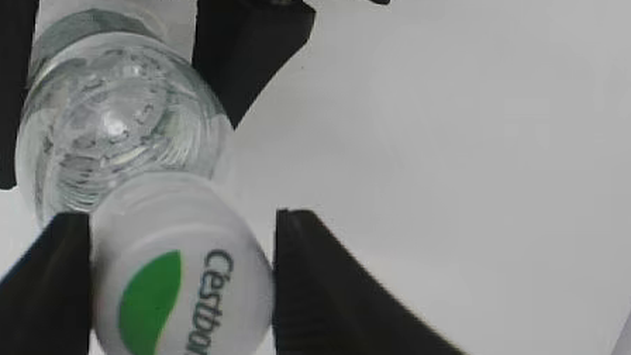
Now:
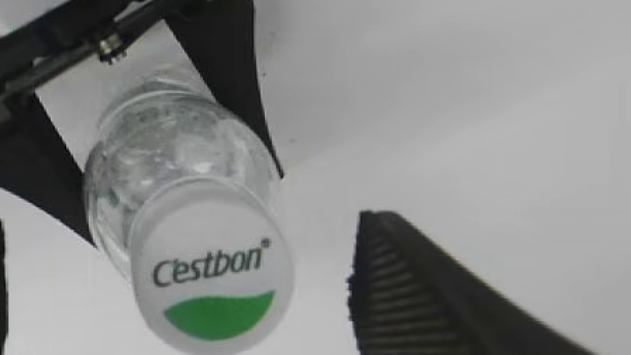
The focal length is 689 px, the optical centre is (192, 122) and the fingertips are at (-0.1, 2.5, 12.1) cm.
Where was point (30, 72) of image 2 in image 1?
out of view
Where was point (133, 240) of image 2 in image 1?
[121, 210]
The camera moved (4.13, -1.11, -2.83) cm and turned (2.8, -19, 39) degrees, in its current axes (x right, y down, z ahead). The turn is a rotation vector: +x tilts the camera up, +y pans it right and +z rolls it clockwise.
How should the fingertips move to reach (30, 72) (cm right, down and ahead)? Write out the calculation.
Match in image 1: out of view, so can't triangulate
Depth ≈ 22.2 cm
Right of the camera = (x − centre x) × depth ÷ focal length = (30 − 192) × 22.2 ÷ 689 = -5.2 cm
Down from the camera = (y − centre y) × depth ÷ focal length = (72 − 122) × 22.2 ÷ 689 = -1.6 cm
Offset = (right, down, depth) − fingertips = (-5.2, -1.6, 22.2) − (-0.1, 2.5, 12.1) = (-5.1, -4.1, 10.1) cm
Between the fingers? no
